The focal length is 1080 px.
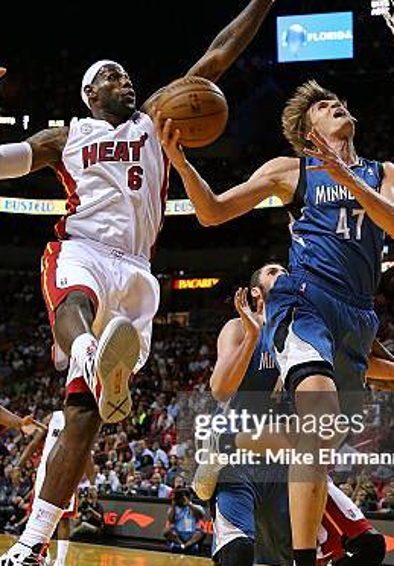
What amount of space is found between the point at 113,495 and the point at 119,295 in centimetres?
1327

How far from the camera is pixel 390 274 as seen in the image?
27.2m

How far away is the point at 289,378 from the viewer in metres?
4.70

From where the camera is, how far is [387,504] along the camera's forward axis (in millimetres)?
13236

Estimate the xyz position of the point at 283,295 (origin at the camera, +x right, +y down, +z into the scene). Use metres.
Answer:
(0.40, 0.06, 5.02)

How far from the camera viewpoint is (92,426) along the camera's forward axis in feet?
13.8

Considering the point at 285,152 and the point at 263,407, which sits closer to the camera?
the point at 263,407

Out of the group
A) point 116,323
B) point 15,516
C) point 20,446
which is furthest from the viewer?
point 20,446

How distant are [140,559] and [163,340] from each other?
15758 mm

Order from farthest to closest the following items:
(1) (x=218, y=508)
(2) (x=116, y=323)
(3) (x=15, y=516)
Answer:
(3) (x=15, y=516) → (1) (x=218, y=508) → (2) (x=116, y=323)

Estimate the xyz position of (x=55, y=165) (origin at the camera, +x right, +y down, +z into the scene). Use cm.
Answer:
(-63, -53, 484)

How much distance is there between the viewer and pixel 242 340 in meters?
5.26

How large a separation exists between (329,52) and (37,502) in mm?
23493

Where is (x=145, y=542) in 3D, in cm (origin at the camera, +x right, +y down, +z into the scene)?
(-79, 394, 1648)

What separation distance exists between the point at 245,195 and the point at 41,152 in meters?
0.94

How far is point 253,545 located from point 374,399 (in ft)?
35.4

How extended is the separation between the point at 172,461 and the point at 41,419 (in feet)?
26.5

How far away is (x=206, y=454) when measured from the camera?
521cm

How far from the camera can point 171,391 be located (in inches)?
981

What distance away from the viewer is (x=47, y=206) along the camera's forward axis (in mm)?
30315

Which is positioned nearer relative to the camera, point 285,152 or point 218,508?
point 218,508

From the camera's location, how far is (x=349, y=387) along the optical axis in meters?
5.07

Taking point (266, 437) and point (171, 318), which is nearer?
point (266, 437)
